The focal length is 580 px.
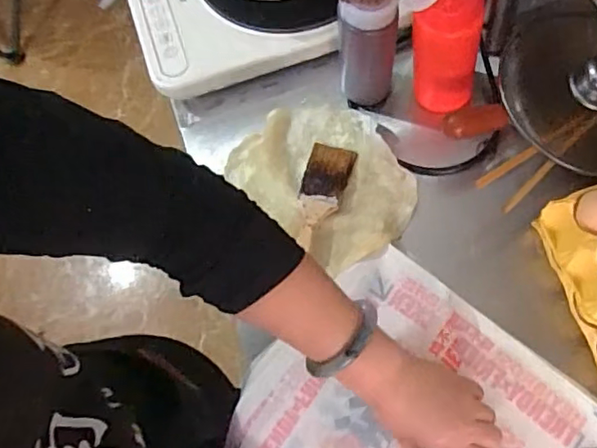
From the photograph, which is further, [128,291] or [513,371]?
[128,291]

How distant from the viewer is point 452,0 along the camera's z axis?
0.466 meters

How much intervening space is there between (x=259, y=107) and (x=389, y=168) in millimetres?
166

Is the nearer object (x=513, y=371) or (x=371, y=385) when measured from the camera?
(x=371, y=385)

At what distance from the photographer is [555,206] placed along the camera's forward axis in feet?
1.562

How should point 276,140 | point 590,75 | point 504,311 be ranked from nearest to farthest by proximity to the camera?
point 590,75 < point 504,311 < point 276,140

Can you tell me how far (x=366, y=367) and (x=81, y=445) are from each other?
19.2 cm

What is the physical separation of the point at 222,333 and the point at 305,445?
0.801 metres

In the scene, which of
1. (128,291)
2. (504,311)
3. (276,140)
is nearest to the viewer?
(504,311)

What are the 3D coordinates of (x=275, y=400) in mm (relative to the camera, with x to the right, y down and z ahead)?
(-16, 159, 538)

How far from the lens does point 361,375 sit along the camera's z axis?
0.440 meters

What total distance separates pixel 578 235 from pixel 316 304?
0.238m

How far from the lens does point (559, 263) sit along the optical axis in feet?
1.591

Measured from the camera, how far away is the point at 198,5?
67.4 cm

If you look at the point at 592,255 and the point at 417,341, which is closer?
the point at 592,255

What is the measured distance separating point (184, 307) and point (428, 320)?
85.3 cm

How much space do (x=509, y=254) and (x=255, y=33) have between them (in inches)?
14.22

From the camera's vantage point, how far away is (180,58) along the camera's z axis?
0.647m

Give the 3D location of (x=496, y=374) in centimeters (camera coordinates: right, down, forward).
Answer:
(18.2, 13.9, 50.7)

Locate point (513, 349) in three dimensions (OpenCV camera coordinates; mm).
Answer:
(201, 117, 511)

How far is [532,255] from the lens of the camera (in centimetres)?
56.4

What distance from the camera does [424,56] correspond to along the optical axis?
1.708ft

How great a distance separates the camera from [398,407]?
43.7 cm
